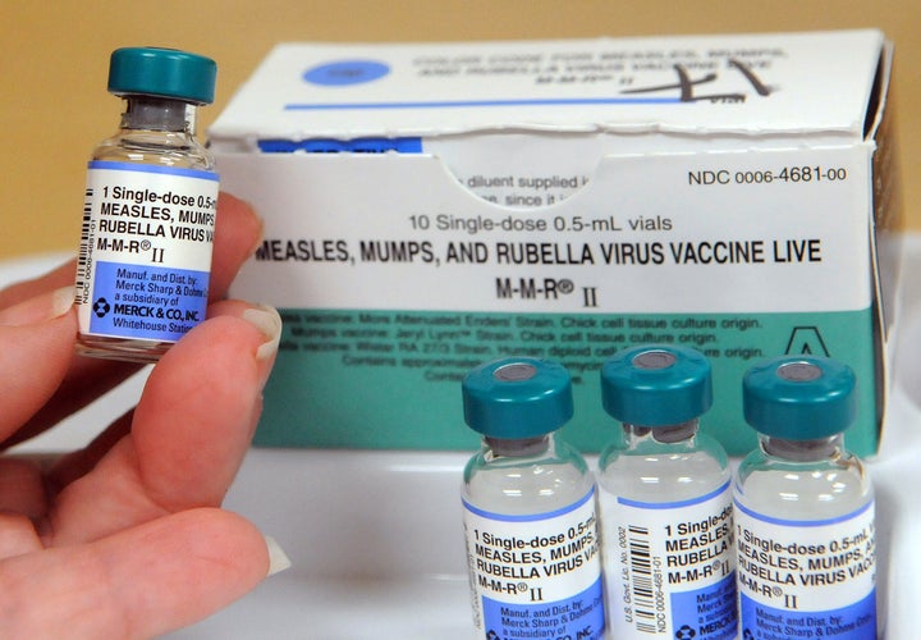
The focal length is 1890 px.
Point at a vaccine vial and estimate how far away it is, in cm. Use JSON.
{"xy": [147, 211], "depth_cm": 24.2}
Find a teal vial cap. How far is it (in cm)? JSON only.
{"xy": [800, 397], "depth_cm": 23.4}
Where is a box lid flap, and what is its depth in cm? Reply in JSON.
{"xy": [563, 86], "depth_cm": 28.3}
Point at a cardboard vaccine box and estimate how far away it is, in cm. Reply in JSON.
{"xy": [558, 219], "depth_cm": 26.6}
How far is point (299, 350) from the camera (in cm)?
28.2
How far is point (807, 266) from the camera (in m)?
0.261
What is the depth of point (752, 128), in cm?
25.7
